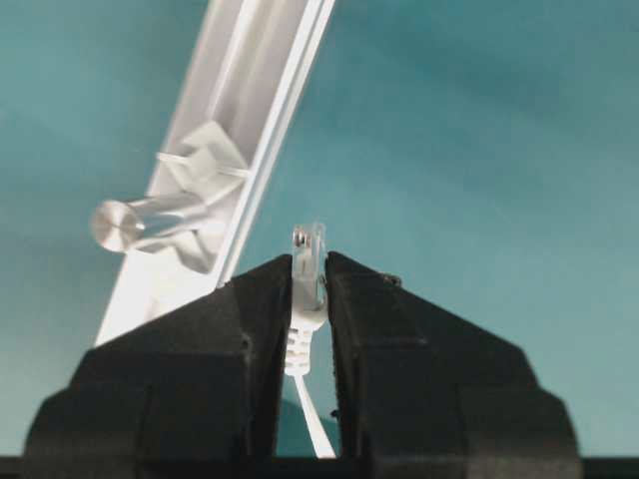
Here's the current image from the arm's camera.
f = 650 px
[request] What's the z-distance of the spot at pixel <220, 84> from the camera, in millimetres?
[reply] Roughly 194 mm from the viewpoint.
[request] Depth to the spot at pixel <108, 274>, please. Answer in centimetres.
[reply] It's 24 cm away.
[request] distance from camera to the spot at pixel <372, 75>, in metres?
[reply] That's 0.22 m.
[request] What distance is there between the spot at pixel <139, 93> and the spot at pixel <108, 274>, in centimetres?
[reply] My estimate is 7 cm.
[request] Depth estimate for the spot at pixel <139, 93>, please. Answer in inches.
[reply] Around 9 in.
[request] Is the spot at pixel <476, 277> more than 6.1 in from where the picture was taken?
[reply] Yes
